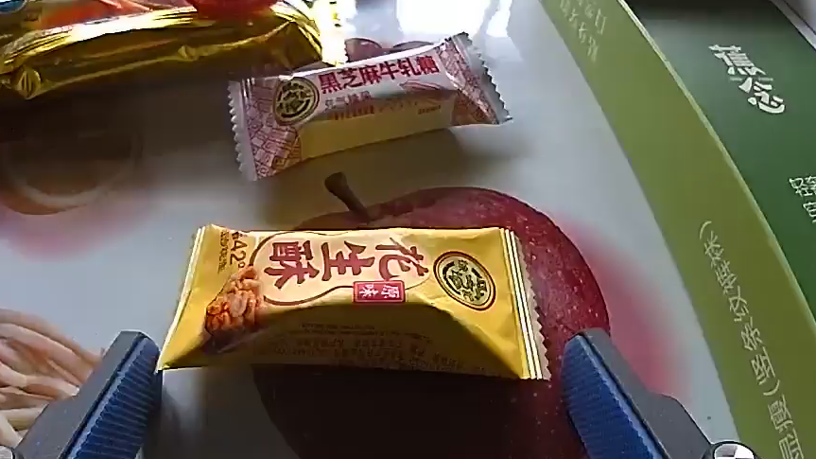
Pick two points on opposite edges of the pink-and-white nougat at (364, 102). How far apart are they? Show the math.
True size ≈ 7.5 cm
Opposite edges: (234, 134), (489, 73)
Size in the image = √((489 - 234)² + (134 - 73)²) = 262 px
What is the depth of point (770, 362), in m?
0.093
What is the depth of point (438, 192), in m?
0.153
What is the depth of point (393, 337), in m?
0.110
